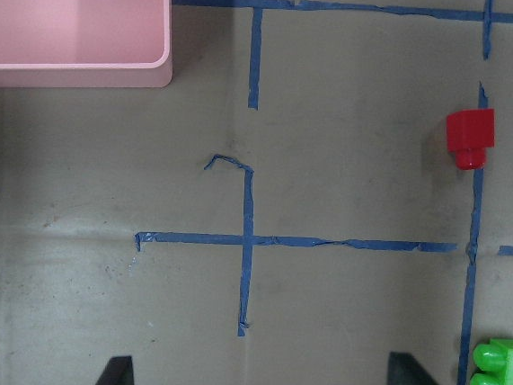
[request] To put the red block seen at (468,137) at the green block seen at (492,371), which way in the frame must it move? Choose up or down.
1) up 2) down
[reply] 2) down
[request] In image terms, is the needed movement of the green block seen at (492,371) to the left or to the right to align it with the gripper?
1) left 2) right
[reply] 1) left
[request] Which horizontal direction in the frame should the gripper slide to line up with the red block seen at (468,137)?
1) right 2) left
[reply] 1) right
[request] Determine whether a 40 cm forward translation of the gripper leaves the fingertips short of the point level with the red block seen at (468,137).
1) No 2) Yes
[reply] 1) No
